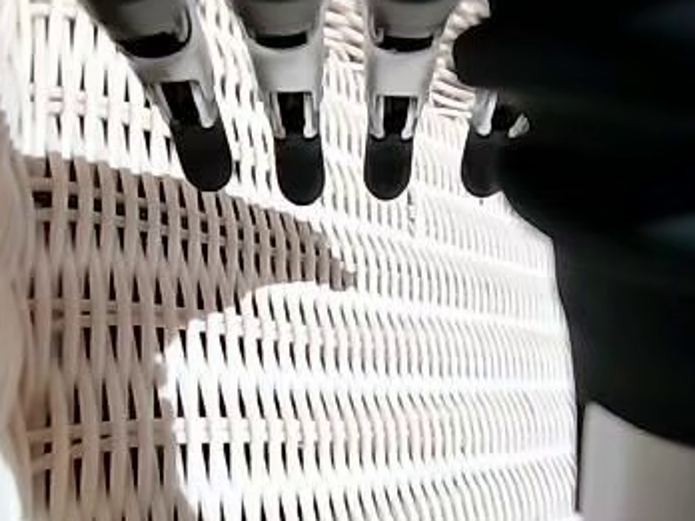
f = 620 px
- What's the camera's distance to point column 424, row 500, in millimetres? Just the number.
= 181
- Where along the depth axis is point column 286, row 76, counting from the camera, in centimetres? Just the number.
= 13.1
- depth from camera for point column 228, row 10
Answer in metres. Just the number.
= 0.215
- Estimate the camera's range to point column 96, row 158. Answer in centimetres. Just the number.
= 15.4
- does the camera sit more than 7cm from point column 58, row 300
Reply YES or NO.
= YES
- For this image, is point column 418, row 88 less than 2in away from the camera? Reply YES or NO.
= NO
